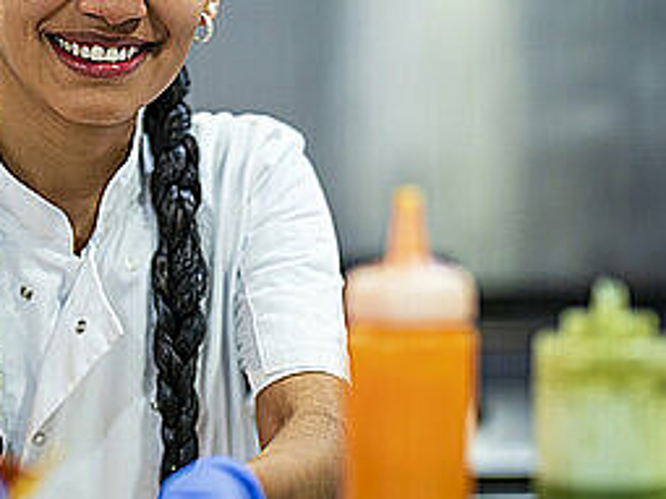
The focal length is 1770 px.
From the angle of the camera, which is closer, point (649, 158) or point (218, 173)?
point (218, 173)

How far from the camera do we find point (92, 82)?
134cm

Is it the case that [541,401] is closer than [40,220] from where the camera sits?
Yes

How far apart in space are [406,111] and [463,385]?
1954mm

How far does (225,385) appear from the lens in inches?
59.2

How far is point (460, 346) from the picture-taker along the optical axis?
83 cm

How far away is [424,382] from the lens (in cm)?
83

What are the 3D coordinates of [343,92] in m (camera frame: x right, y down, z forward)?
(0.02, -0.24, 2.75)

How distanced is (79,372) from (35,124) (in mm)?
205

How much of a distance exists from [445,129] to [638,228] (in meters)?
0.35

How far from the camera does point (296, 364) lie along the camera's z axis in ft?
4.53

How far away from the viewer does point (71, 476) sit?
147cm

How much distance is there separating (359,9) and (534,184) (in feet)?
1.29

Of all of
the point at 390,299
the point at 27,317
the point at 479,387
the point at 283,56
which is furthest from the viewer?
the point at 283,56

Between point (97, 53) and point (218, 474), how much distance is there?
1.53 feet

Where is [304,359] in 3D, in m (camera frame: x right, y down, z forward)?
(-0.02, 0.09, 1.38)

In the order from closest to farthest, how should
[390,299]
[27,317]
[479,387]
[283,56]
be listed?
[390,299] < [27,317] < [479,387] < [283,56]

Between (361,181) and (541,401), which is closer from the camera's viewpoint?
(541,401)

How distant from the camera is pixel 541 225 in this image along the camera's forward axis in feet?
9.27

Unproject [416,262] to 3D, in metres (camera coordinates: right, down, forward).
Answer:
(0.04, 0.01, 0.83)

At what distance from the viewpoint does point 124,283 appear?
1.47m

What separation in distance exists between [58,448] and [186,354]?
0.13 meters

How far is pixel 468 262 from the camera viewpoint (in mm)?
2812
